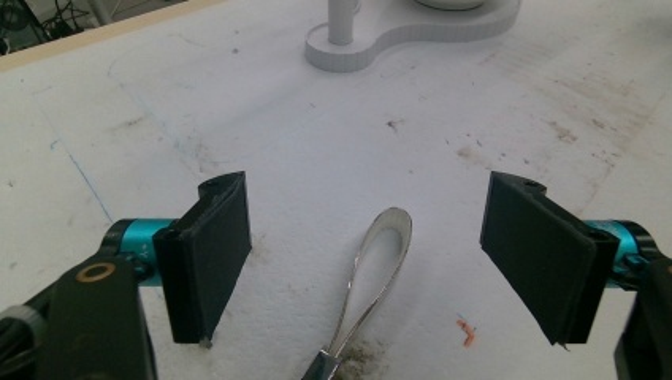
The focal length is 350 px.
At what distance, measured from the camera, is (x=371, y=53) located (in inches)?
11.01

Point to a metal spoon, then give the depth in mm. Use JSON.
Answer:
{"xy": [379, 268], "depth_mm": 167}

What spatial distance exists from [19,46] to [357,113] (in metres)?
1.520

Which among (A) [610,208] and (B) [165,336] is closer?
(B) [165,336]

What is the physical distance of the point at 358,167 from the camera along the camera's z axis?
8.26 inches

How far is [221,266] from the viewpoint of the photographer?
8.5cm

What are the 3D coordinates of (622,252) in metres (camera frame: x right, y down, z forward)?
(0.062, 0.014, 0.074)

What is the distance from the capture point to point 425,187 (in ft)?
0.657

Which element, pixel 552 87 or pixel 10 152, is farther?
pixel 552 87

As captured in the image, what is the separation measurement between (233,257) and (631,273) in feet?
0.302

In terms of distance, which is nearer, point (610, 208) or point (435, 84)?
point (610, 208)

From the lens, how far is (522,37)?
317 millimetres

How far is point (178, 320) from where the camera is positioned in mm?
73

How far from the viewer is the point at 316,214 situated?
18.7 cm

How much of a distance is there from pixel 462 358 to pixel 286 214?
107 mm

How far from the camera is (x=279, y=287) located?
16.1cm

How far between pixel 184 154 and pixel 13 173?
0.325 feet

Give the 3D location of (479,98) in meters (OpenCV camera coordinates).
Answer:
(0.107, -0.068, 0.255)
